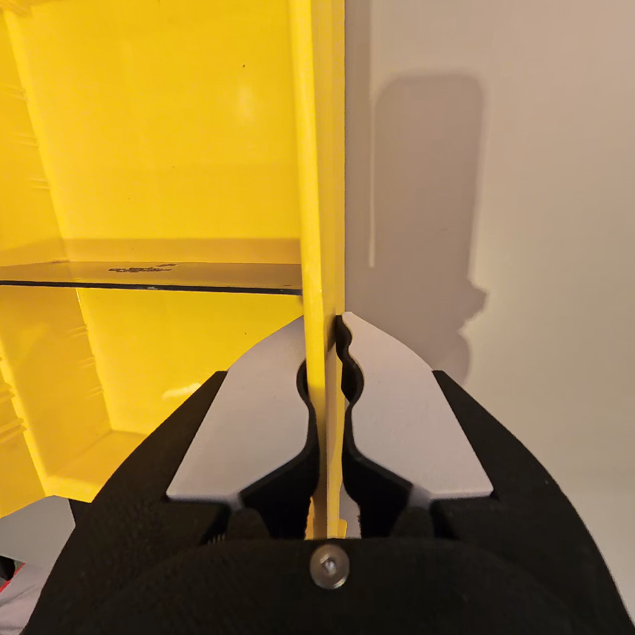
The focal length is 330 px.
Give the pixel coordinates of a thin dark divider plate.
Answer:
(133, 274)

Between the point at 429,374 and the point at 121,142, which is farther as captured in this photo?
the point at 121,142

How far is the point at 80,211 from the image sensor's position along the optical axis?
0.681 feet

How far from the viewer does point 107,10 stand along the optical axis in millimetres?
175

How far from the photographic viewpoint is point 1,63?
0.189m

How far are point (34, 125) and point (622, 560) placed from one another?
422mm

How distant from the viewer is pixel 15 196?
195mm

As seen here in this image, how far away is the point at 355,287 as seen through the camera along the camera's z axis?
0.181m

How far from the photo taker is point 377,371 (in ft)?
0.307

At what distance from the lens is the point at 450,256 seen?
0.540 ft

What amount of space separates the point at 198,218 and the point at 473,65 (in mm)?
148

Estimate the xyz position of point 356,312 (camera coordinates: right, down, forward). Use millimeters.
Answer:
(23, -1, 185)

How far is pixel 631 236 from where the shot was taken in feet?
0.462

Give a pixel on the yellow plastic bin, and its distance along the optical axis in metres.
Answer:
[154, 134], 0.185 metres

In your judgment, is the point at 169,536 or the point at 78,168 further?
the point at 78,168

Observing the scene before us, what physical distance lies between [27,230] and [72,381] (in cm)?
9.5

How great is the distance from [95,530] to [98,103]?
0.694 ft

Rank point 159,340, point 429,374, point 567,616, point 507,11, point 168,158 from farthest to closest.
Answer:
point 159,340 → point 168,158 → point 507,11 → point 429,374 → point 567,616

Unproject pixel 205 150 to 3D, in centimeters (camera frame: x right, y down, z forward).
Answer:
(-5.6, -8.5, 17.9)
